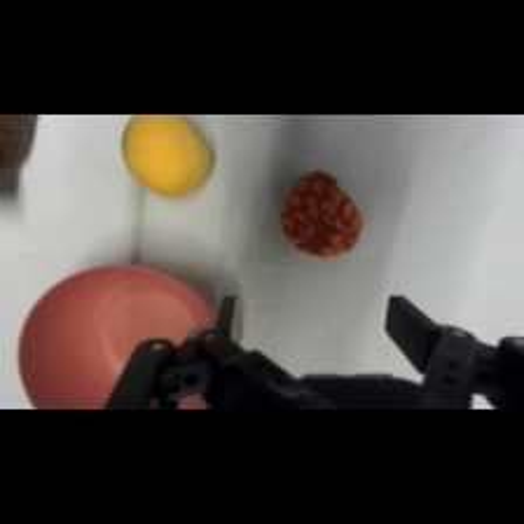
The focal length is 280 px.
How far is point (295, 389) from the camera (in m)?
0.075
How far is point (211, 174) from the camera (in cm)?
25.8
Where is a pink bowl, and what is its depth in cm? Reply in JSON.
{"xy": [99, 340], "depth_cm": 28.1}
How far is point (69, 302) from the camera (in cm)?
24.0
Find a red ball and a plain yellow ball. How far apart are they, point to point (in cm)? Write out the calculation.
Red ball: pixel (321, 216), depth ~ 22.2 cm
Plain yellow ball: pixel (167, 153), depth ~ 20.3 cm
Gap across the image ~ 12.2 cm
Depth gap = 22.2 - 20.3 = 1.9 cm
Straight-line distance = sqrt(gap across the image**2 + depth gap**2) = sqrt(12.2**2 + 1.9**2) = 12.3 cm
